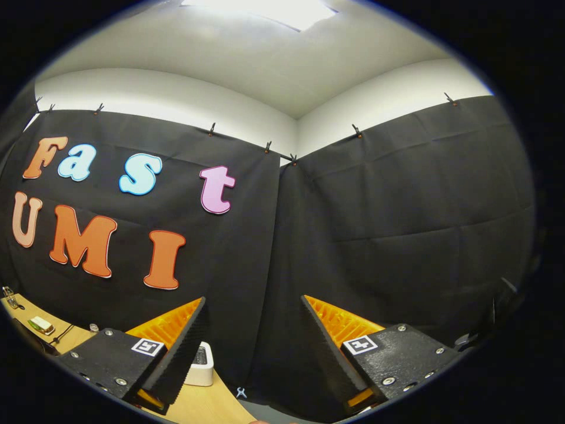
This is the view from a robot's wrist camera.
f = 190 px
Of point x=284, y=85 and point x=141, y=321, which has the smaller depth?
point x=141, y=321
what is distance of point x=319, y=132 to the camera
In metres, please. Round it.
2.1
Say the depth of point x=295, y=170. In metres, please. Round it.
1.3
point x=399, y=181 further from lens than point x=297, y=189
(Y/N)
N
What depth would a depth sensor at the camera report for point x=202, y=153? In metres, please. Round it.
1.0
